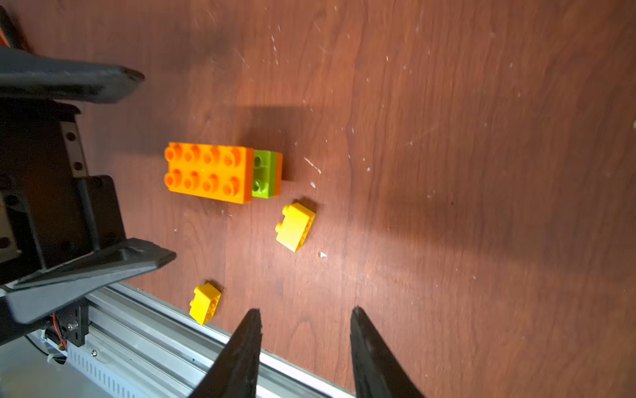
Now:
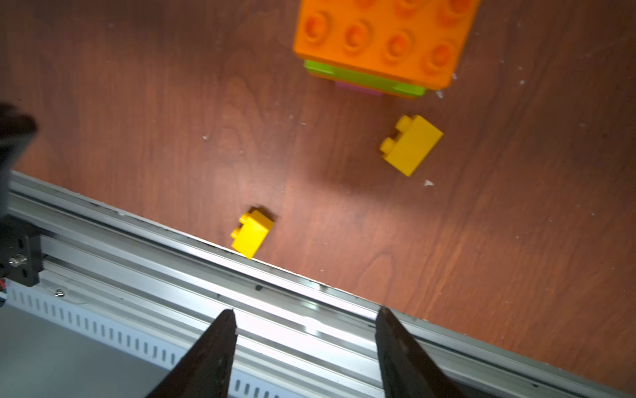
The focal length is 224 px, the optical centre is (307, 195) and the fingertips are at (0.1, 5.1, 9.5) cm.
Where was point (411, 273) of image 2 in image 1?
[330, 340]
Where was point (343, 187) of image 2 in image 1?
[262, 262]
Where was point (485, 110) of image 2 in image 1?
[349, 193]
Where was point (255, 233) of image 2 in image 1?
[202, 302]
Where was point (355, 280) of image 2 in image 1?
[287, 346]
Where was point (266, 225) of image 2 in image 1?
[209, 295]
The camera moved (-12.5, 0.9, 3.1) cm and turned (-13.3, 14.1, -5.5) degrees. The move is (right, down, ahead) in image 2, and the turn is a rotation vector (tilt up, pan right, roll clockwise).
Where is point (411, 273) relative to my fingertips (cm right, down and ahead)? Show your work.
Match in image 1: (330, 340)
Lens distortion: small
With the camera's turn undone = (330, 340) rotated by (13.3, -14.1, 5.5) degrees = (265, 275)
Parallax in x = 265 - 411 = -146 px
Pixels from centre = 265 - 307 = -42 px
Depth = (focal length × move right - pixels from centre × move ahead) / parallax = (224 × (-12.5) - (-42) × 3.1) / (-146) = (-2800 - (-130.2)) / (-146) = -2669.8 / (-146) = 18.3 cm
Right of the camera ≈ 8.6 cm
Down from the camera ≈ 6.0 cm
Offset = (right, down, depth) - fingertips = (8.6, 6.0, 18.3) - (0.1, 5.1, 9.5) = (8.5, 0.9, 8.8) cm
Would closing now pinch that exact spot? no
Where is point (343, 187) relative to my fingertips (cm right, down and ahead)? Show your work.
Match in image 1: (262, 262)
Lens distortion: small
With the camera's turn undone = (262, 262) rotated by (13.3, -14.1, 5.5) degrees = (199, 204)
Parallax in x = 199 - 343 = -144 px
Pixels from centre = 199 - 307 = -108 px
Depth = (focal length × move right - pixels from centre × move ahead) / parallax = (224 × (-12.5) - (-108) × 3.1) / (-144) = (-2800 - (-334.8)) / (-144) = -2465.2 / (-144) = 17.1 cm
Right of the camera = (x - centre x) × depth / focal length = (343 - 307) × 17.1 / 224 = 2.7 cm
Down from the camera = (y - centre y) × depth / focal length = (187 - 195) × 17.1 / 224 = -0.6 cm
Offset = (right, down, depth) - fingertips = (2.7, -0.6, 17.1) - (0.1, 5.1, 9.5) = (2.6, -5.7, 7.6) cm
Would closing now pinch that exact spot? no
